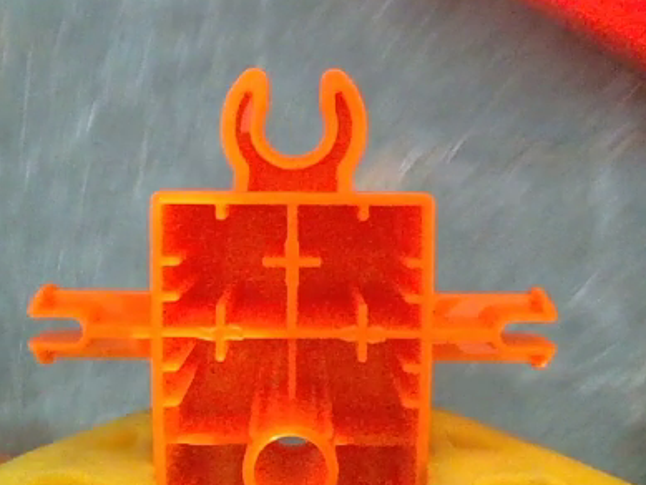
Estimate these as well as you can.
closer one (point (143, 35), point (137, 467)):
point (137, 467)
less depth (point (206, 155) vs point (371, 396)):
point (371, 396)
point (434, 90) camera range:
177 millimeters
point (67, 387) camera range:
176 millimeters
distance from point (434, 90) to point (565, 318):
70 millimeters
